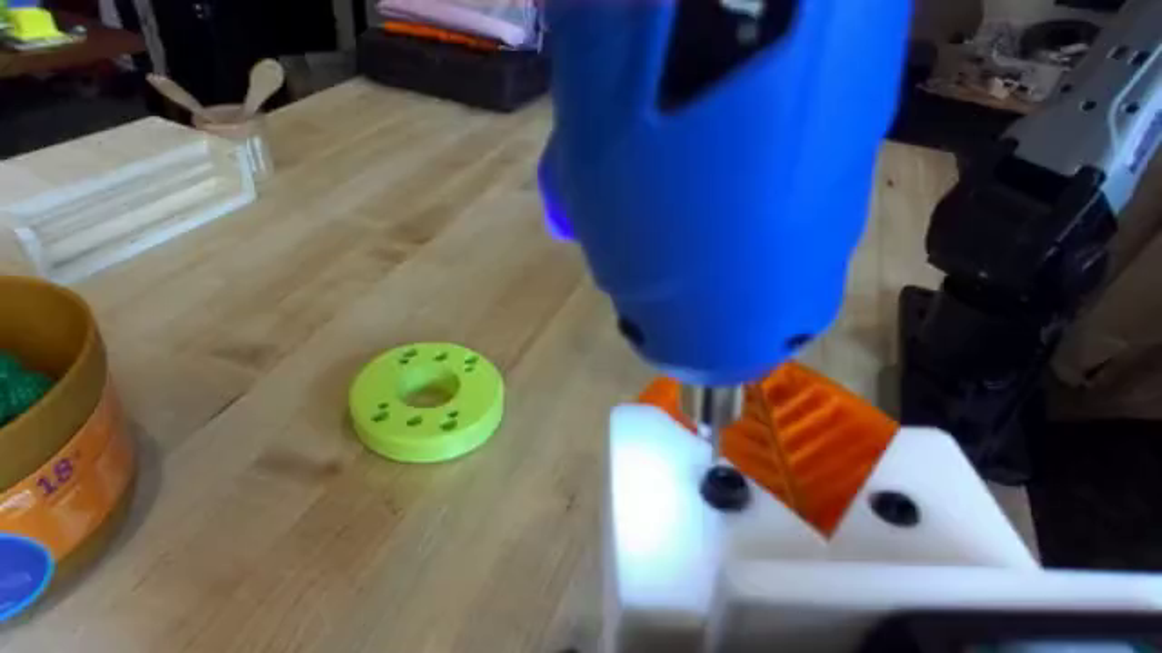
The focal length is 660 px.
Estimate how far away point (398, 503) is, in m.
0.347
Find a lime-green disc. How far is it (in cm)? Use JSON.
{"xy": [429, 401], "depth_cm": 40.3}
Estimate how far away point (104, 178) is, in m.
0.514
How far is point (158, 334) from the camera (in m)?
0.444
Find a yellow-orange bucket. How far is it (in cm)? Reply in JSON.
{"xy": [57, 454], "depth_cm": 26.1}
